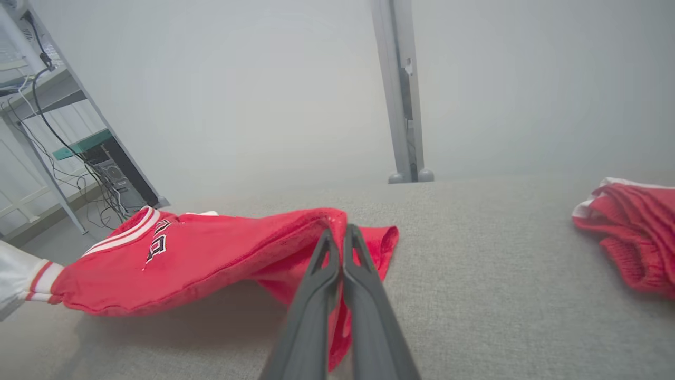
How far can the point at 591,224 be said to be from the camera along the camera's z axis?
223 millimetres

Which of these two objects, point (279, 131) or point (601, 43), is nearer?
point (601, 43)

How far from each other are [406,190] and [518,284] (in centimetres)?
19.5

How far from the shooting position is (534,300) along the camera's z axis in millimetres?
189

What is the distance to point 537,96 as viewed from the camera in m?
0.498

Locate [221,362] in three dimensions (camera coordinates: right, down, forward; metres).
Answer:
(-0.097, 0.126, 0.213)

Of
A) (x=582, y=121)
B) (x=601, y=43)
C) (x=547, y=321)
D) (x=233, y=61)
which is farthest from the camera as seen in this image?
(x=233, y=61)

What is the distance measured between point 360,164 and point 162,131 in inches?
26.00

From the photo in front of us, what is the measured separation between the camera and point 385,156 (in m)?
0.668

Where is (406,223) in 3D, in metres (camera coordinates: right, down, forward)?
(0.079, 0.015, 0.301)

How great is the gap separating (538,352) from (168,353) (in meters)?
0.295

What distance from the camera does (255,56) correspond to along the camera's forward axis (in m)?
0.610

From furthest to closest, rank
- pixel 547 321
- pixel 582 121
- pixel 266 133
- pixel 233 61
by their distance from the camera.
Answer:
pixel 266 133
pixel 233 61
pixel 582 121
pixel 547 321

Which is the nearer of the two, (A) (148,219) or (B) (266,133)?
(A) (148,219)

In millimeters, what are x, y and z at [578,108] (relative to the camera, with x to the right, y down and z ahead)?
(465, -198, 487)

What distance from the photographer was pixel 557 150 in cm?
54.3

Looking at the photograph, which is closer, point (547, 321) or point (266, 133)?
point (547, 321)

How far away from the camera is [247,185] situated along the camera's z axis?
0.868m

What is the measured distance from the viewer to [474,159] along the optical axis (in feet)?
2.009

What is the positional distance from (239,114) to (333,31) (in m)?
0.334

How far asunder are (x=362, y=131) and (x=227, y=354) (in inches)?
21.92

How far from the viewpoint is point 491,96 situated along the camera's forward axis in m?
0.524

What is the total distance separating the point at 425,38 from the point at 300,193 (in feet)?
1.278
